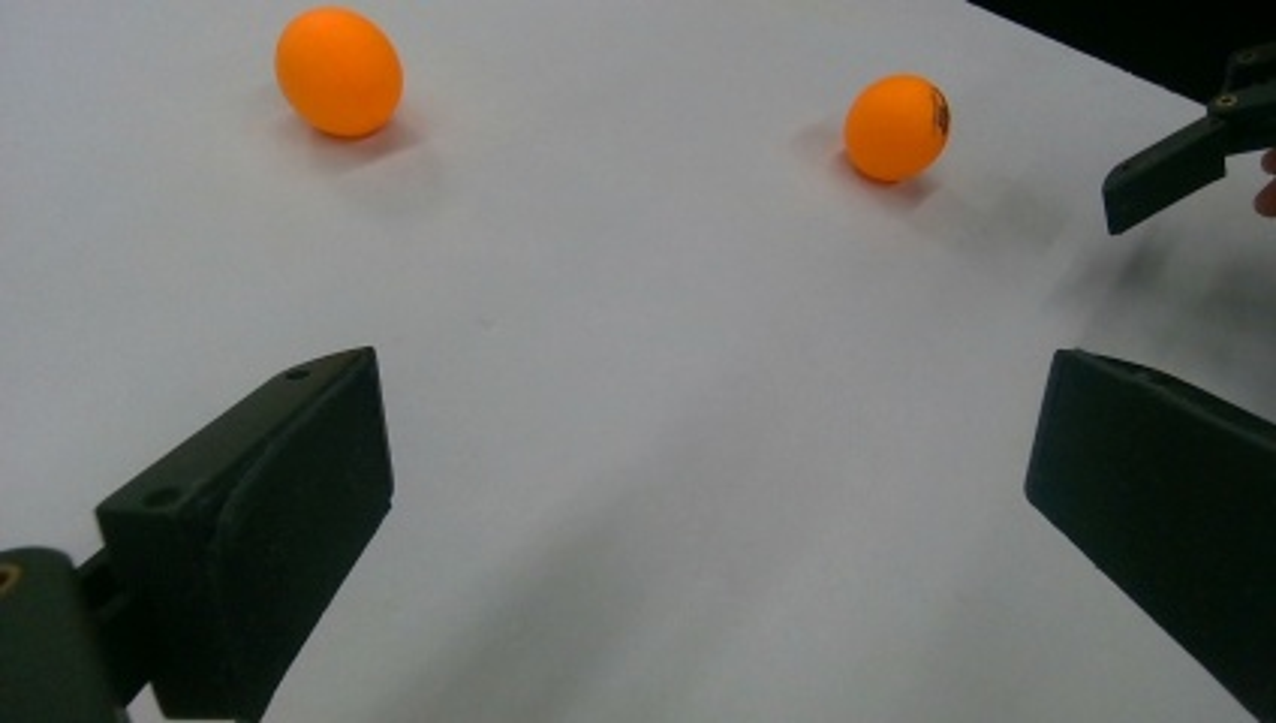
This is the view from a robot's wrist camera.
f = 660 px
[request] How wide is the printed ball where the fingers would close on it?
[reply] Around 3.9 centimetres, I'd say.
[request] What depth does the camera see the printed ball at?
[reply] Roughly 24.6 centimetres.
